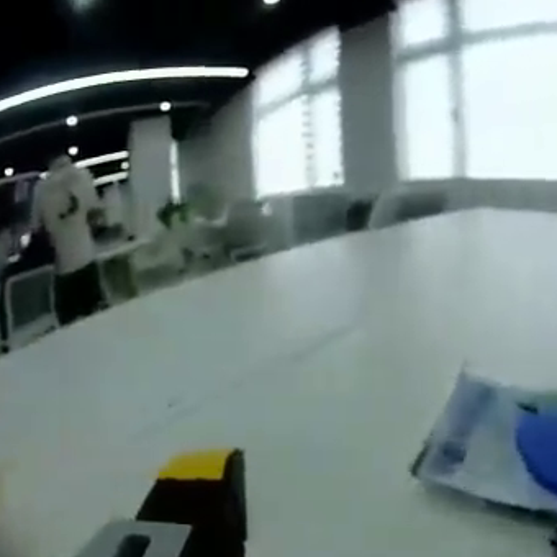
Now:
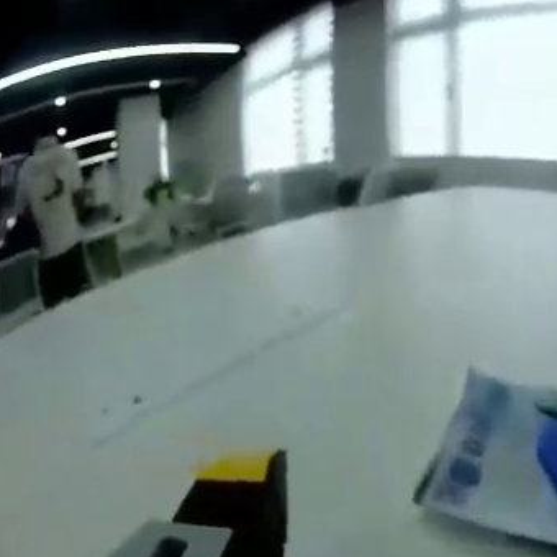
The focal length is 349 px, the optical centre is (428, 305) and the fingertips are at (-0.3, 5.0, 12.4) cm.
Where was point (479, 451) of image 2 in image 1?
[465, 436]
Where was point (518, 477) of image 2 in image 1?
[498, 458]
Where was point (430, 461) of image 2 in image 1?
[423, 444]
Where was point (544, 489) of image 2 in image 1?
[519, 467]
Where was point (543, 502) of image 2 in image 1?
[517, 477]
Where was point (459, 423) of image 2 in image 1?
[449, 415]
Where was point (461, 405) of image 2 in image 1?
[451, 401]
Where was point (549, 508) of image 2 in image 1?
[523, 482]
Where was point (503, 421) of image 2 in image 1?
[488, 415]
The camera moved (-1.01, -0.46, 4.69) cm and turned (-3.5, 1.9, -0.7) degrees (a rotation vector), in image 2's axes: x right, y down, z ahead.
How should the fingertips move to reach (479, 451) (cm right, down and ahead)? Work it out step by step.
Same point in image 1: (465, 436)
Lens distortion: small
Corrected for the turn = (465, 436) rotated by (3.5, -1.9, 0.7) degrees = (451, 412)
Parallax in y = 412 − 451 = -39 px
Pixels from centre = 412 − 305 = 107 px
Depth = (focal length × move down − pixels from centre × move ahead) ÷ parallax = (349 × (-0.46) − 107 × 4.69) ÷ (-39) = (-160.54 − 501.83) ÷ (-39) = -662.37 ÷ (-39) = 17.0 cm
Right of the camera ≈ 2.7 cm
Down from the camera ≈ 7.6 cm
Offset = (right, down, depth) − fingertips = (2.7, 7.6, 17.0) − (-0.3, 5.0, 12.4) = (3.0, 2.6, 4.6) cm
Would closing now pinch that exact spot? no
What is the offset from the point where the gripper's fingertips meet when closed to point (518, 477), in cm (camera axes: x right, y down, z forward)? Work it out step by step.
Same point in image 1: (498, 458)
Lens distortion: too large to triangulate
Estimated depth ≈ 15.5 cm
Right of the camera ≈ 4.5 cm
Down from the camera ≈ 8.6 cm
Offset = (right, down, depth) − fingertips = (4.5, 8.6, 15.5) − (-0.3, 5.0, 12.4) = (4.8, 3.6, 3.1) cm
Would closing now pinch that exact spot? no
